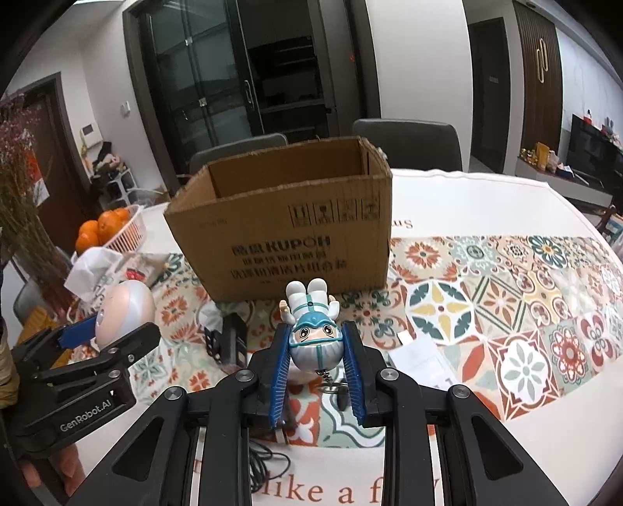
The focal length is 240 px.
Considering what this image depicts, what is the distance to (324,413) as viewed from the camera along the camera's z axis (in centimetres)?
19.2

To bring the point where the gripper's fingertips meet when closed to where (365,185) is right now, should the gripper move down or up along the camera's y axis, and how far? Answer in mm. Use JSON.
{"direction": "up", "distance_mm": 106}

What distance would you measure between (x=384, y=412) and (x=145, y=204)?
6.409 ft

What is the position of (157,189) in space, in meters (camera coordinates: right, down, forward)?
(-1.237, -0.618, 1.524)

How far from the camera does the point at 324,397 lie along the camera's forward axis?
0.672ft

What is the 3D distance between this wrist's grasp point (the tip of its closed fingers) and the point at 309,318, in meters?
0.026

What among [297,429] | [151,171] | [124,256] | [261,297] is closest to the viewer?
[297,429]

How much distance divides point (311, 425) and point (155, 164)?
1.919 m

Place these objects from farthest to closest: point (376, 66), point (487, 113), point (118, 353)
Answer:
1. point (487, 113)
2. point (376, 66)
3. point (118, 353)

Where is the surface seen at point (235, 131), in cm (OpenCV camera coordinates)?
(-52.9, -91.0, 134.7)

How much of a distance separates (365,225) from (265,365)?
17.0 centimetres

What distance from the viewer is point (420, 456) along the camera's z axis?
0.133 ft

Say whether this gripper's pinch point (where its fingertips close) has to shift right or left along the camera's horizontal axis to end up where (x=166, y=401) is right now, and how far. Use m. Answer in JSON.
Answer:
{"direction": "left", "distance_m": 0.049}

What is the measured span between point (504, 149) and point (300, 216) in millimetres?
3098

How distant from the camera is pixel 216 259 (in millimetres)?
252

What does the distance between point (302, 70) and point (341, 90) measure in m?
2.013

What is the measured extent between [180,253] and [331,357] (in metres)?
0.438

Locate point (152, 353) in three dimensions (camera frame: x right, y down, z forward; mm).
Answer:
(-223, 117, 260)

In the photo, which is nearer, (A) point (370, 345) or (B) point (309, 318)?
(B) point (309, 318)

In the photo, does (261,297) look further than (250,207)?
Yes

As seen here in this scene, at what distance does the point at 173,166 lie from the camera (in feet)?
4.926

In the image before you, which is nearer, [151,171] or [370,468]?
[370,468]

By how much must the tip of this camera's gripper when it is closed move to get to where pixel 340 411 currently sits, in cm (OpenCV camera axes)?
(2.2, 9.5, 6.3)

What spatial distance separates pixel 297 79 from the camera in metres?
2.542

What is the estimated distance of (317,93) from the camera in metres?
2.664

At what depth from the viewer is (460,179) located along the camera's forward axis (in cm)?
50.4

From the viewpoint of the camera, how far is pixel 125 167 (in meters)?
1.338
